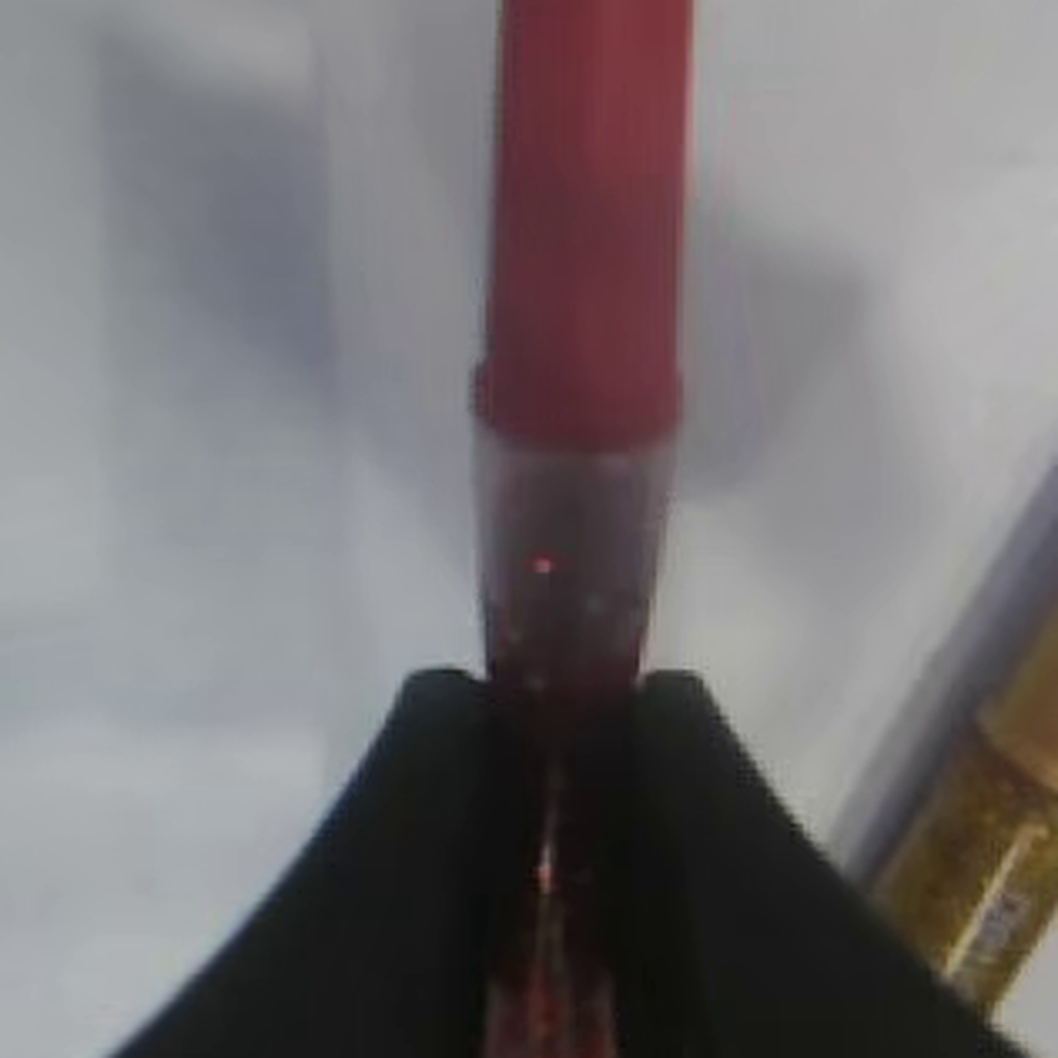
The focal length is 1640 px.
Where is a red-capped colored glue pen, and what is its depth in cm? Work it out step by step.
Position in the image: (577, 380)
Opposite edges: (481, 558), (655, 564)
Size in the image = sqrt((655 - 481)^2 + (564 - 558)^2) = 174 px
Physical size: about 1.2 cm
Depth = focal length * physical size / size in the image = 1640 * 1.2 / 174 = 11.3 cm
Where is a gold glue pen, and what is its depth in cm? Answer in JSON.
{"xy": [1002, 838], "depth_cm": 14.2}
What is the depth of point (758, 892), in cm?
8.7
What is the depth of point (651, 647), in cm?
14.6
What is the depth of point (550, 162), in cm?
10.6
